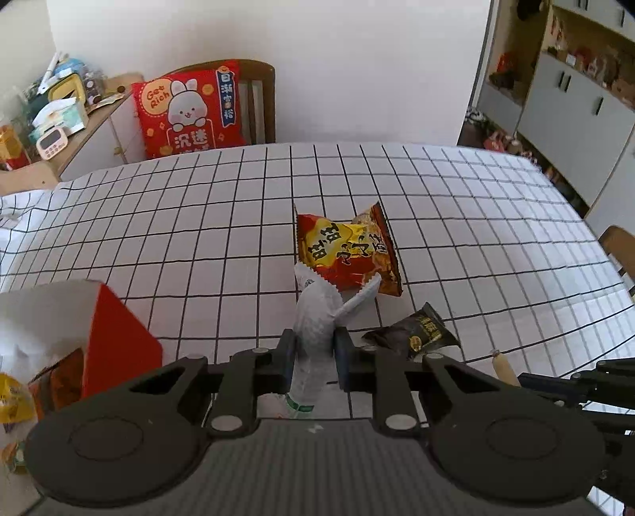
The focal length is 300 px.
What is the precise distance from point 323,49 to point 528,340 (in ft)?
3.312

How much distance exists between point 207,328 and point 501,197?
0.453 metres

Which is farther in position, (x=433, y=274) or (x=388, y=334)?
(x=433, y=274)

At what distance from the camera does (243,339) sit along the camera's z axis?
260mm

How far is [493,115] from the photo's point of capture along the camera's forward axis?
214.4 cm

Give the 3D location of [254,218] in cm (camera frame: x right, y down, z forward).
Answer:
(-7.2, -5.6, 35.4)

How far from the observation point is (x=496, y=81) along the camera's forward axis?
77.99 inches

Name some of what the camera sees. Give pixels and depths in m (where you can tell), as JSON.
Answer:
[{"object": "brown wooden chair", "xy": [269, 99], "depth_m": 0.866}, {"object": "black grid", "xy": [198, 222], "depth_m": 0.351}, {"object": "small white timer", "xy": [49, 143]}]

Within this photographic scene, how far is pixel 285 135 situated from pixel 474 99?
2.382 meters

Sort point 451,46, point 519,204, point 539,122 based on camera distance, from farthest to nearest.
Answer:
point 539,122
point 451,46
point 519,204

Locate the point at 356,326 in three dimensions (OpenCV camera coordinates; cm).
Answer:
(3.8, 5.7, 26.9)

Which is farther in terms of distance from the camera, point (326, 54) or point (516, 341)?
point (326, 54)

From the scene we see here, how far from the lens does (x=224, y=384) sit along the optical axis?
7.7 cm

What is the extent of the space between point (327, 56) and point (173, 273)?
92.2 cm

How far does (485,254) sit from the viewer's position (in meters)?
0.326

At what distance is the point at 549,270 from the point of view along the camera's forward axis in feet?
1.022

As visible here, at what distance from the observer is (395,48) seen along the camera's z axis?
0.823 metres

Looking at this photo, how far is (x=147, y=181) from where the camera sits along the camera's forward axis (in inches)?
15.97
